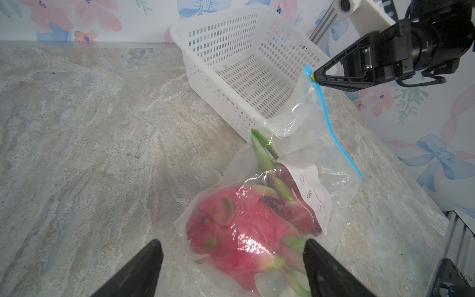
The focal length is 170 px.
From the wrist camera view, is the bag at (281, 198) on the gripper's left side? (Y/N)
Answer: N
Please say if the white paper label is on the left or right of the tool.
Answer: right
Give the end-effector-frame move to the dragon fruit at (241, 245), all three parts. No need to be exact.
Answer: right: 1 cm; down: 6 cm; forward: 4 cm
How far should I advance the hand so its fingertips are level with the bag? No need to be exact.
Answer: 9 cm
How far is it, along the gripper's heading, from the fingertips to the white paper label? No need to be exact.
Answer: 12 cm
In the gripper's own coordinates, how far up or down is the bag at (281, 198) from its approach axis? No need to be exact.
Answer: down: 5 cm
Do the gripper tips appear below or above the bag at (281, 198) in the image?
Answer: below
